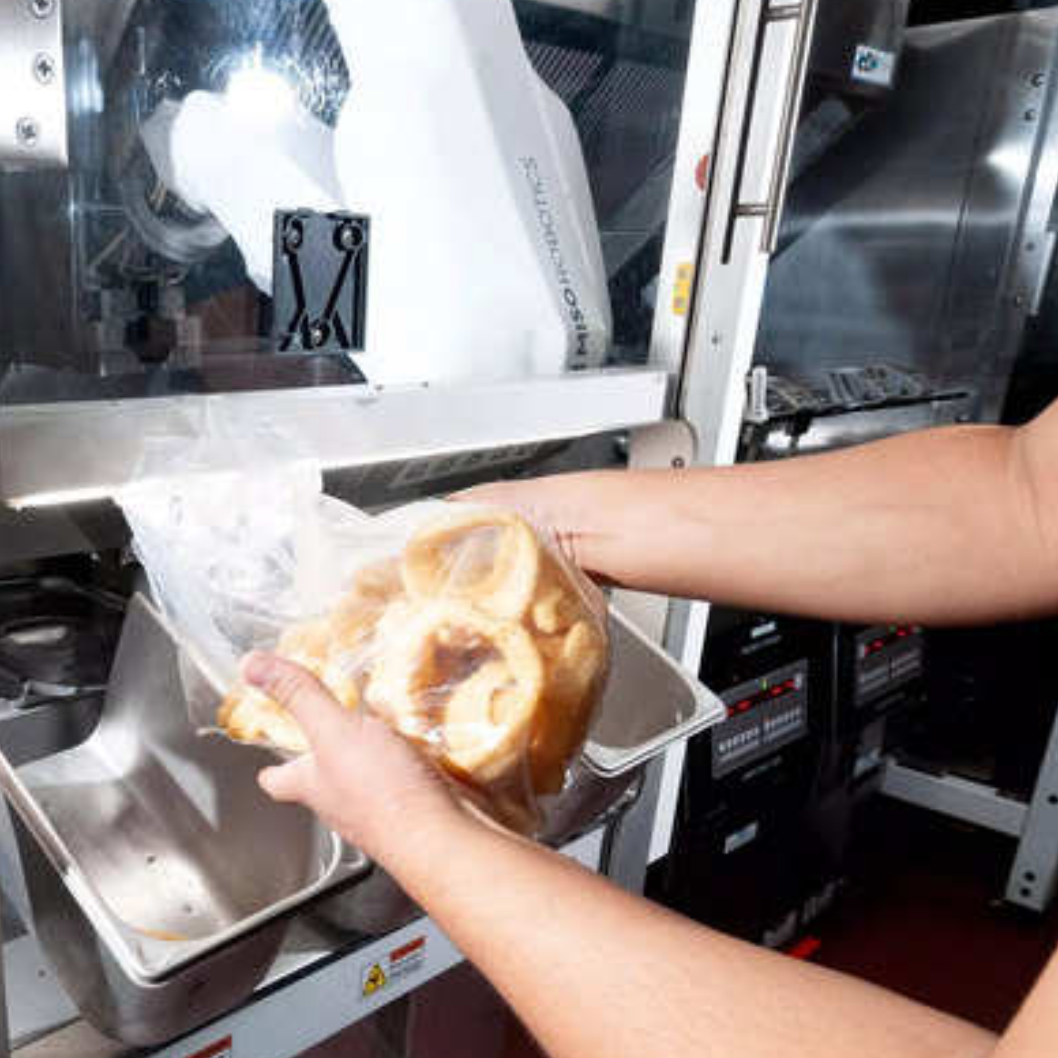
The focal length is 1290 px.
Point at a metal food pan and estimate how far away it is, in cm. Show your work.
Position in the image: (162, 854)
Opposite edges: (129, 609), (194, 1023)
Span in pixels = √((194 - 129)² + (1023 - 609)²) = 419 px
True span ≈ 27.6 cm
Distance = focal length × true span / span in pixels = 1290 × 27.6 / 419 = 85.0 cm
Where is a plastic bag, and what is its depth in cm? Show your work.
Position in the image: (374, 614)
Opposite edges: (118, 500), (593, 713)
Span in pixels = √((593 - 118)² + (713 - 500)²) = 521 px
True span ≈ 28.3 cm
Distance = focal length × true span / span in pixels = 1290 × 28.3 / 521 = 70.1 cm
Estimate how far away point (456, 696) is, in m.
0.67
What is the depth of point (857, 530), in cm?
90.7
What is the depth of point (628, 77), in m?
1.29
